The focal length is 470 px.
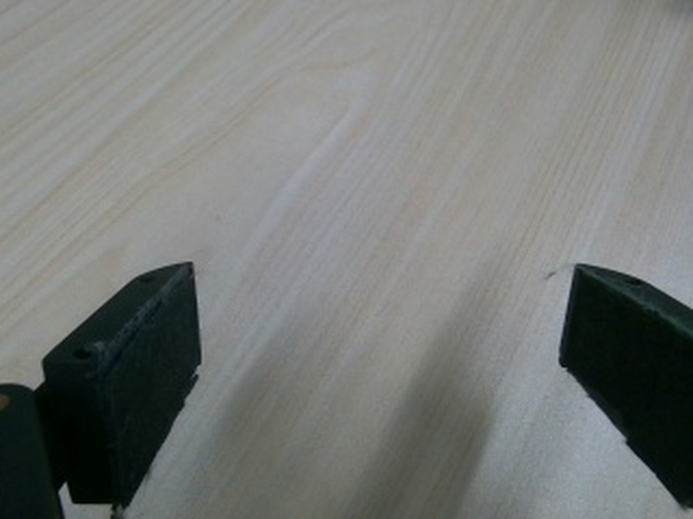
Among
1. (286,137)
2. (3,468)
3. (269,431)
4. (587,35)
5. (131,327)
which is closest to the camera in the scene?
(3,468)

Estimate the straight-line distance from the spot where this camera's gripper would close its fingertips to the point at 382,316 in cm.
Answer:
2.0

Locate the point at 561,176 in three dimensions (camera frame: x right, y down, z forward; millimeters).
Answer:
(71, -27, 155)

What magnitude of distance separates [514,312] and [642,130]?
88mm

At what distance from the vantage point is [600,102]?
0.170 meters

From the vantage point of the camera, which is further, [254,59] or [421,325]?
[254,59]

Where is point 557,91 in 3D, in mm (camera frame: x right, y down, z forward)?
(77, -61, 172)

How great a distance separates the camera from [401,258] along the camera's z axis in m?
0.140

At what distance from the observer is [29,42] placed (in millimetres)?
172

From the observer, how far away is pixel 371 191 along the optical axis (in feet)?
0.490

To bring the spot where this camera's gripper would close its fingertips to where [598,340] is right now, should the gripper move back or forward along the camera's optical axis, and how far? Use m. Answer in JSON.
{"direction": "back", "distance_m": 0.027}

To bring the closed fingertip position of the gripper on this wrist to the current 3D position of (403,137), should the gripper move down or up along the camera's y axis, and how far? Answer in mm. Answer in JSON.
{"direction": "up", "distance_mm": 49}

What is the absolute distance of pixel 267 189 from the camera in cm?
14.8

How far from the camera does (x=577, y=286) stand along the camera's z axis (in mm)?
92

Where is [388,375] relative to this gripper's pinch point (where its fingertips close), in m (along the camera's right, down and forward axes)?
(0.003, 0.023, 0.011)

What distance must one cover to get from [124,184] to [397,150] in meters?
0.088

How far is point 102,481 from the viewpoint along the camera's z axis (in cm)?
6.7

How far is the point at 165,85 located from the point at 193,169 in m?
0.040

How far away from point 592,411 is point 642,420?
50 mm

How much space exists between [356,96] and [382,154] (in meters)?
0.027

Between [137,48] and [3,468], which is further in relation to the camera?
[137,48]

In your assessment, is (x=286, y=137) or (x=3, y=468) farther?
(x=286, y=137)

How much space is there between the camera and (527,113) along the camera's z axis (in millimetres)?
166

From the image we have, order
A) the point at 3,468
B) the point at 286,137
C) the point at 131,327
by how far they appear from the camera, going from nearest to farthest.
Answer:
the point at 3,468
the point at 131,327
the point at 286,137

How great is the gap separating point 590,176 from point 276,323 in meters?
0.113

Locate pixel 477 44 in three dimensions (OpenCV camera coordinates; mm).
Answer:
(50, -83, 181)

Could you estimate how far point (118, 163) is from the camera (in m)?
0.150
